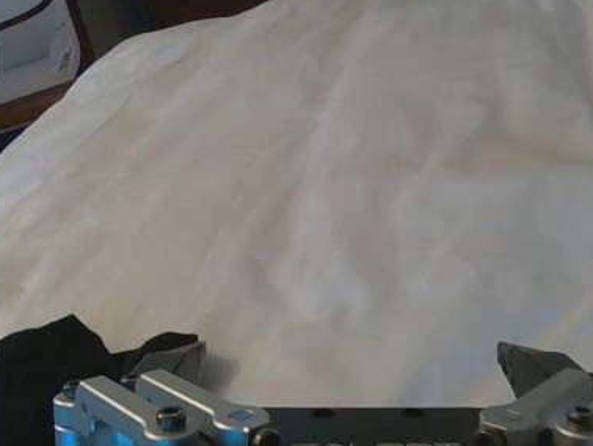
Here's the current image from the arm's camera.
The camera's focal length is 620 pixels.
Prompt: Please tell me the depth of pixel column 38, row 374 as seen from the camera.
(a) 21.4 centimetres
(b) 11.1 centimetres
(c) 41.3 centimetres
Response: c

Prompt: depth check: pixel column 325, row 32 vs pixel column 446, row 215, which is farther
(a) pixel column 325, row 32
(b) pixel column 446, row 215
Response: a

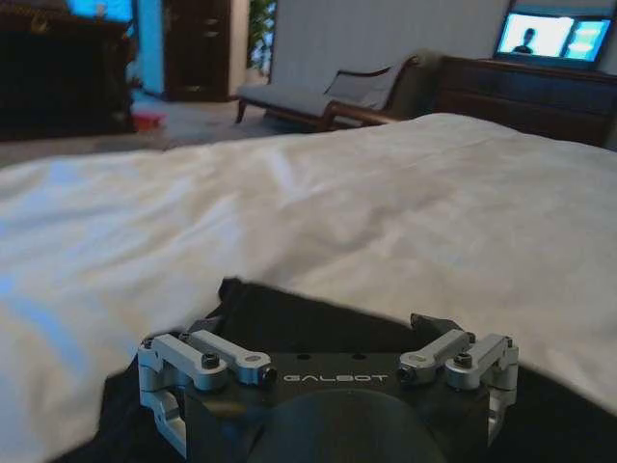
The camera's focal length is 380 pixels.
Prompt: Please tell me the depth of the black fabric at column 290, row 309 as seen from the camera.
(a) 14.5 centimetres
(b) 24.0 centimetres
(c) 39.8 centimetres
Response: b

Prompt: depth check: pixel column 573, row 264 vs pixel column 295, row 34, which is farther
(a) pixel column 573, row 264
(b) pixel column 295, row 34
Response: b

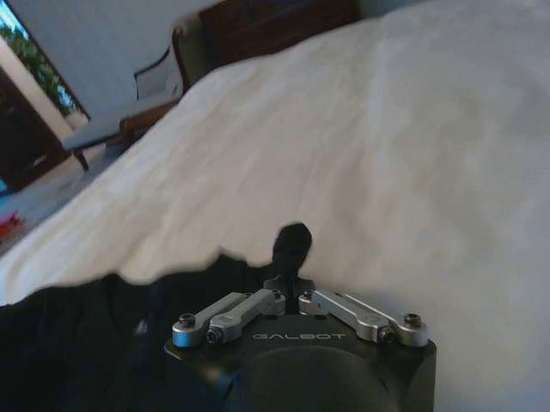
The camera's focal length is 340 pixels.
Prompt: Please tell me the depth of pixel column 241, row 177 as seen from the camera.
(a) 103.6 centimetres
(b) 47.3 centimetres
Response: b

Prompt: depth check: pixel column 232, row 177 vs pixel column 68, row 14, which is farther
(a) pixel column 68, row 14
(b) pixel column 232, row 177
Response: a

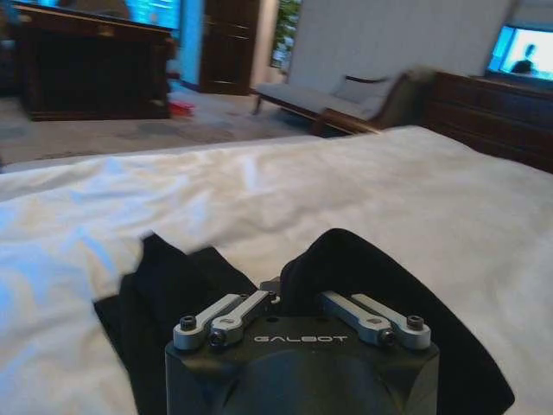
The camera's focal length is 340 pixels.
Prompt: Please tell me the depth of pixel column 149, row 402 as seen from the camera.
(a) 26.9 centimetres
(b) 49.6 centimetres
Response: a

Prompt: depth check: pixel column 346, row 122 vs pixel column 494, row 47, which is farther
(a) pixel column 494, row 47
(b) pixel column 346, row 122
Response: a

